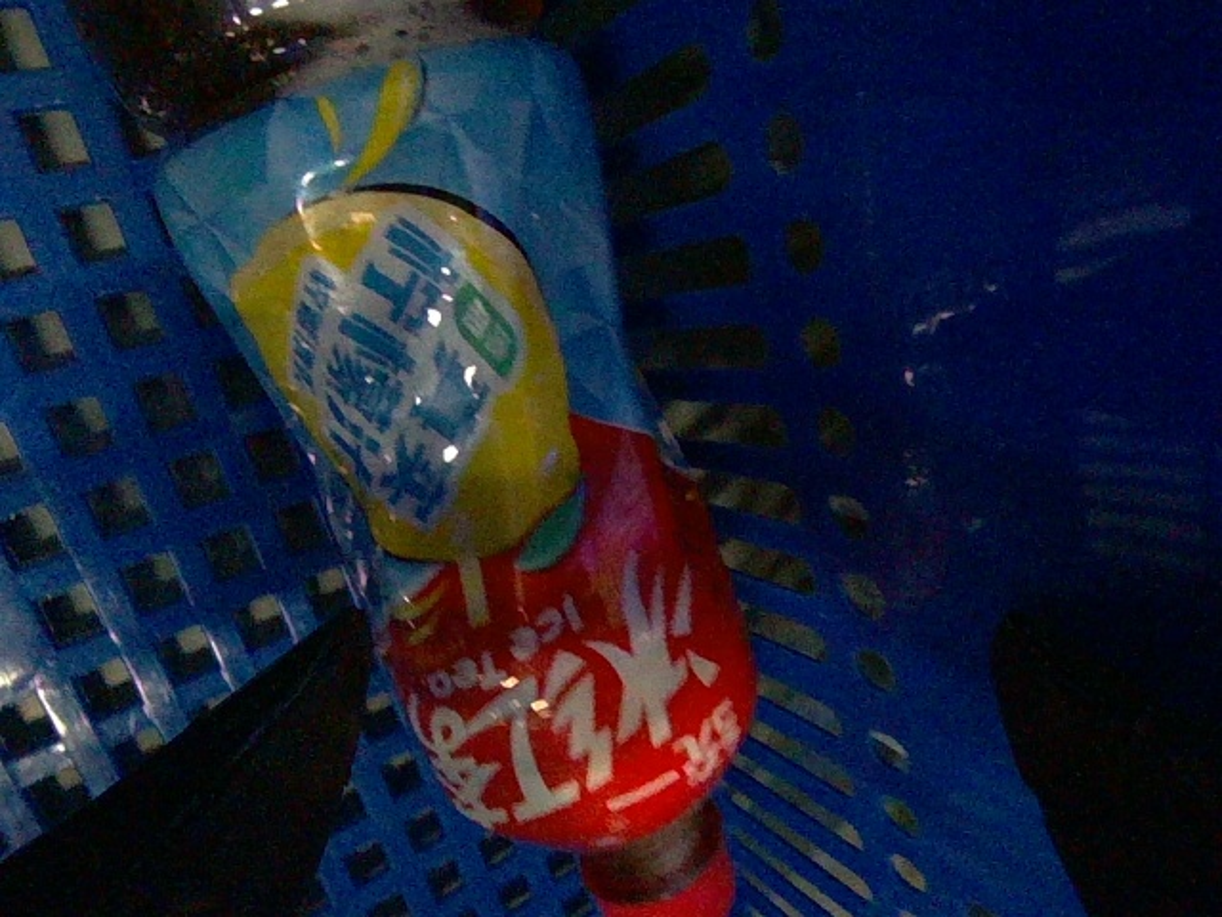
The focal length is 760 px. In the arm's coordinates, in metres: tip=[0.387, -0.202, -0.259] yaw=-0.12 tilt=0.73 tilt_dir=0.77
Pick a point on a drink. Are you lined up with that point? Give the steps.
Drink: pixel (552, 633)
Going straight down, the gripper lands at: (624, 622)
Error right in the picture ≈ -0.010 m
Error up in the picture ≈ -0.001 m
Picture right, in the arm's axes = (cos(yaw), sin(yaw)) = (cos(-0.12), sin(-0.12)) = (0.993, -0.120)
Picture up, in the arm's axes = (-sin(yaw), cos(yaw)) = (0.120, 0.993)
Move = error right * picture right + error up * picture up = -0.010 * (0.993, -0.120) + (-0.001) * (0.120, 0.993) = (-0.010, 0.000) m
Target = tip + move = (0.387, -0.202) + (-0.010, 0.000) = (0.377, -0.202) m
Length of the move = sqrt((-0.010)^2 + 0.000^2) = 0.010 m
Lined up (within 0.02 m)? 0.010 < 0.02, so yes
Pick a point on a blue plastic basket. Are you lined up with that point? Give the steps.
Blue plastic basket: pixel (117, 383)
Going straight down, the gripper lands at: (624, 622)
Error right in the picture ≈ -0.068 m
Error up in the picture ≈ 0.036 m
Picture right, in the arm's axes = (cos(yaw), sin(yaw)) = (cos(-0.12), sin(-0.12)) = (0.993, -0.120)
Picture up, in the arm's axes = (-sin(yaw), cos(yaw)) = (0.120, 0.993)
Move = error right * picture right + error up * picture up = -0.068 * (0.993, -0.120) + 0.036 * (0.120, 0.993) = (-0.063, 0.044) m
Target = tip + move = (0.387, -0.202) + (-0.063, 0.044) = (0.324, -0.158) m
Length of the move = sqrt((-0.063)^2 + 0.044^2) = 0.077 m
Lined up (within 0.02 m)? 0.077 >= 0.02, so no
